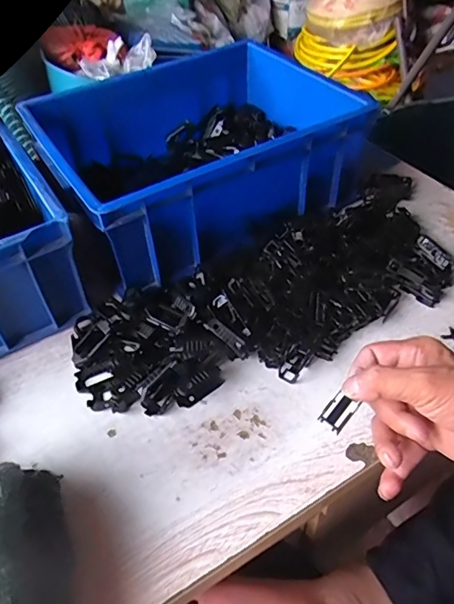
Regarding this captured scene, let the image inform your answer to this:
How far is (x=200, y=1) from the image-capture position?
7.722 feet

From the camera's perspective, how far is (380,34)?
193.6 cm

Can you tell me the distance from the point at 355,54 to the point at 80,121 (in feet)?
5.50

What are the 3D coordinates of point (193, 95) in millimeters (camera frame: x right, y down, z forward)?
(-47, -289, 680)

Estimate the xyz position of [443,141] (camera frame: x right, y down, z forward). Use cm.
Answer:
(46.3, -34.4, 103.8)

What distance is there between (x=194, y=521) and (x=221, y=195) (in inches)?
11.98

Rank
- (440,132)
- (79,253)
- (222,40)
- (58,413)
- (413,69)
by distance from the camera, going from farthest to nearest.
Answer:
(222,40) → (413,69) → (440,132) → (79,253) → (58,413)

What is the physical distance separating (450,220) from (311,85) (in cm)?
25.1

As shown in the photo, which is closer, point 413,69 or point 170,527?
point 170,527

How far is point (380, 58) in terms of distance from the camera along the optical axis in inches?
77.86

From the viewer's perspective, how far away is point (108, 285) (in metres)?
0.55

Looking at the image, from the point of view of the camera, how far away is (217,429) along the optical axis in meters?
0.41

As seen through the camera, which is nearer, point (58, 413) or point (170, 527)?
point (170, 527)

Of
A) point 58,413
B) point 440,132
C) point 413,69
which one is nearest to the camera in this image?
point 58,413

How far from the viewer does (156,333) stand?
46.2 centimetres

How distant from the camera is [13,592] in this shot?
0.916 feet

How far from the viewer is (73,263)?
17.93 inches

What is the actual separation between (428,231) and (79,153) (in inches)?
17.68

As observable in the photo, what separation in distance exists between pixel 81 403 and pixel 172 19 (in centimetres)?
222.0

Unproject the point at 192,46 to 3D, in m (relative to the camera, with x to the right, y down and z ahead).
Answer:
(-0.136, -0.999, 1.897)

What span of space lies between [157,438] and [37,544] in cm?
12.4

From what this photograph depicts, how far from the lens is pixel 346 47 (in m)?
1.93

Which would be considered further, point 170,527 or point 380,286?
point 380,286
